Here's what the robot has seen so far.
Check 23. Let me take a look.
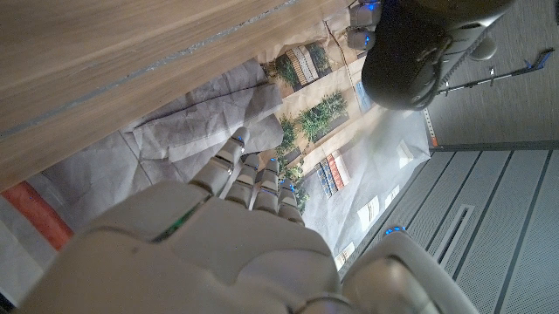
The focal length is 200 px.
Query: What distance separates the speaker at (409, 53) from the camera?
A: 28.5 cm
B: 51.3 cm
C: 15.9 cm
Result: C: 15.9 cm
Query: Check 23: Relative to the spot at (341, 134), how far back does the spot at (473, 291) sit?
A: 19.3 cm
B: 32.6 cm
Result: B: 32.6 cm
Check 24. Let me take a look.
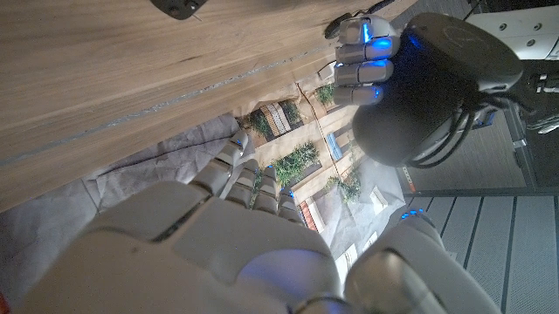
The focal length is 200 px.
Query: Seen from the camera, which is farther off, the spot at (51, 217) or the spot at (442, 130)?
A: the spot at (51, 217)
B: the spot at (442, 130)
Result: A: the spot at (51, 217)
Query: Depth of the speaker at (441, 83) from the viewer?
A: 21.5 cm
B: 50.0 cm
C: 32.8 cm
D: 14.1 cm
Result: D: 14.1 cm
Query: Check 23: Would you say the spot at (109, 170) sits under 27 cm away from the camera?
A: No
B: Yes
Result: A: No
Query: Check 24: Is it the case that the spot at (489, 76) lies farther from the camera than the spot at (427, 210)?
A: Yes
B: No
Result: B: No
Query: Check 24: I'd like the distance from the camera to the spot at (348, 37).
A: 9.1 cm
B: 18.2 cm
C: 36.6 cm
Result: B: 18.2 cm
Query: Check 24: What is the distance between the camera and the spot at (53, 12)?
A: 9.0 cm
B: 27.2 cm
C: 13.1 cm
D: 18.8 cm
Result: C: 13.1 cm
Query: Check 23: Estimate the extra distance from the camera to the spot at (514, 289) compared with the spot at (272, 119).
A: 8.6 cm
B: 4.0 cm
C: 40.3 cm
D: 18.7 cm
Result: C: 40.3 cm
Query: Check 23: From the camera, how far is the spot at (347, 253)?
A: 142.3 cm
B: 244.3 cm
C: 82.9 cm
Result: C: 82.9 cm
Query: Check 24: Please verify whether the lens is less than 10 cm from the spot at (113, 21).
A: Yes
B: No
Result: B: No
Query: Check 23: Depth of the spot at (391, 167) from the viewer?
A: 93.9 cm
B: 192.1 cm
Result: A: 93.9 cm
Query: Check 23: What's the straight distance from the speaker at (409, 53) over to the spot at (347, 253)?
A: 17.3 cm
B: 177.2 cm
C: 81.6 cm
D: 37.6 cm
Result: C: 81.6 cm
